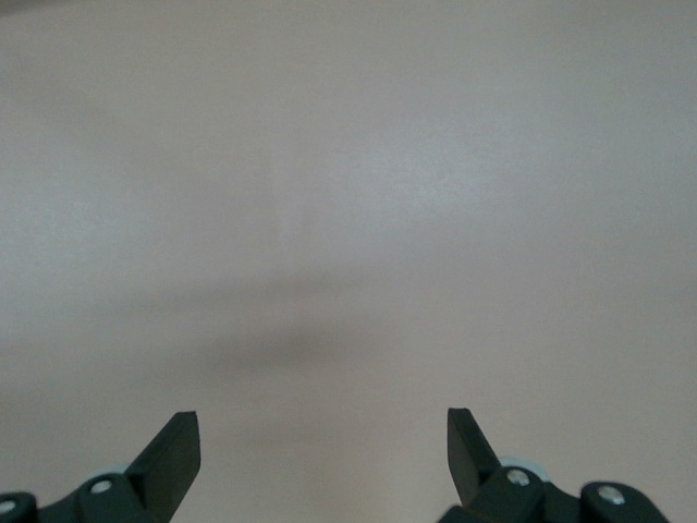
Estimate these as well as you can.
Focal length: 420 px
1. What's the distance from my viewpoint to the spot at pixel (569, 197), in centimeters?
59.5
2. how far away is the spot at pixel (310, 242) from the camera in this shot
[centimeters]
60.5
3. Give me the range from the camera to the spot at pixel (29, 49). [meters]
0.589
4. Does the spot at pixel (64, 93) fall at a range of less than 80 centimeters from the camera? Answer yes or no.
yes
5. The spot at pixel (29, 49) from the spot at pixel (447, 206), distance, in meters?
0.628
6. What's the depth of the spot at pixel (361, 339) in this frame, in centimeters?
61.6
